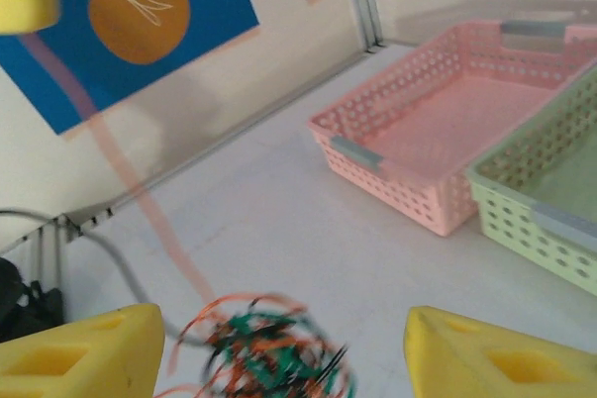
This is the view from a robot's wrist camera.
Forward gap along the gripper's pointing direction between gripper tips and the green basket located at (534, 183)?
about 27.5 centimetres

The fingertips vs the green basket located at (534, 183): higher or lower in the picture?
lower

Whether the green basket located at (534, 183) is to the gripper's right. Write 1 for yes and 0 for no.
1

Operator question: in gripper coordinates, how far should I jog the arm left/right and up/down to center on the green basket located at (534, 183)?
right by 24.9 centimetres and down by 9.9 centimetres

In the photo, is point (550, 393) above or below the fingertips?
below

